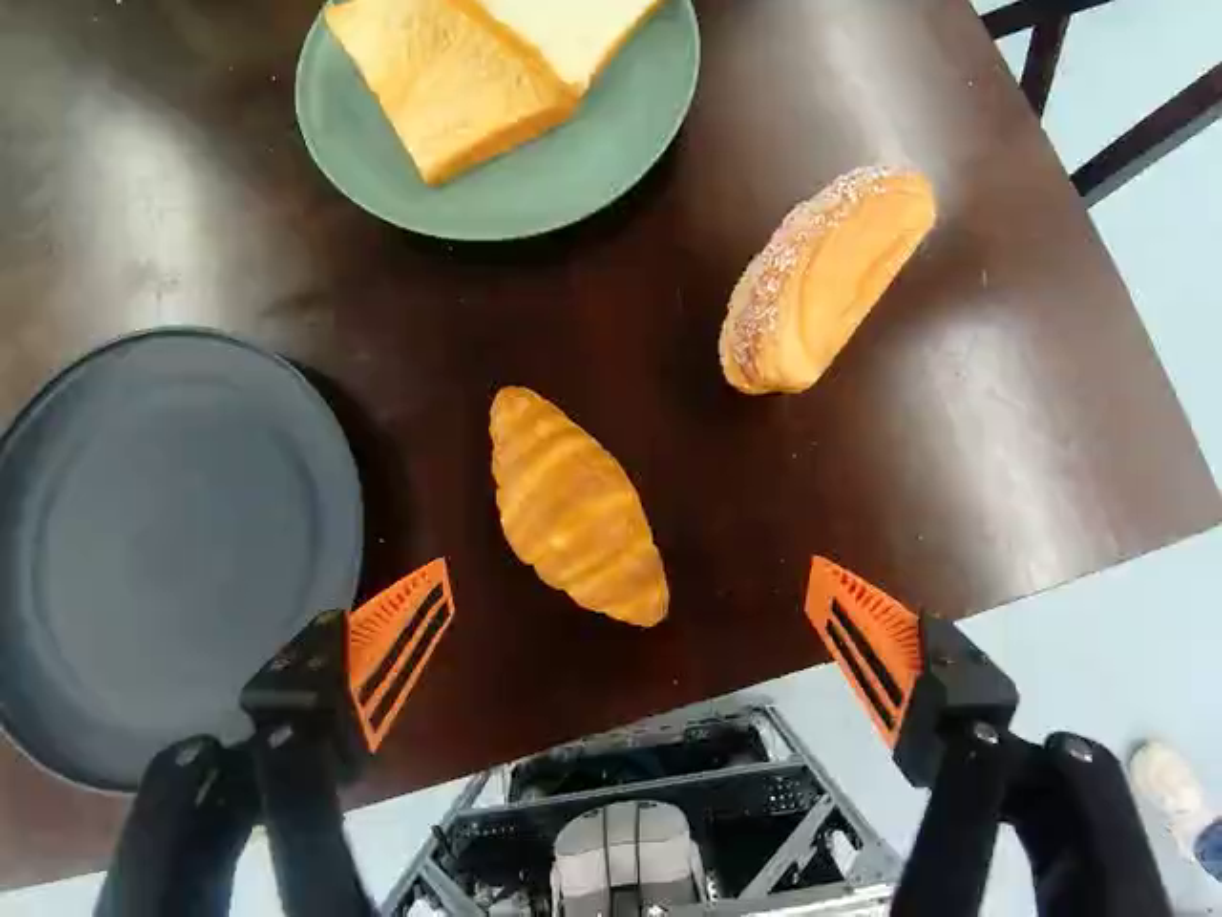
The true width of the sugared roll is 60 mm.
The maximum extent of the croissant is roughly 129 mm.
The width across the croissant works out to 68 mm.
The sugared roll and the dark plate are 381 mm apart.
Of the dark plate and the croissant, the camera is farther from the dark plate.
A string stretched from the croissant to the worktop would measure 94 mm.
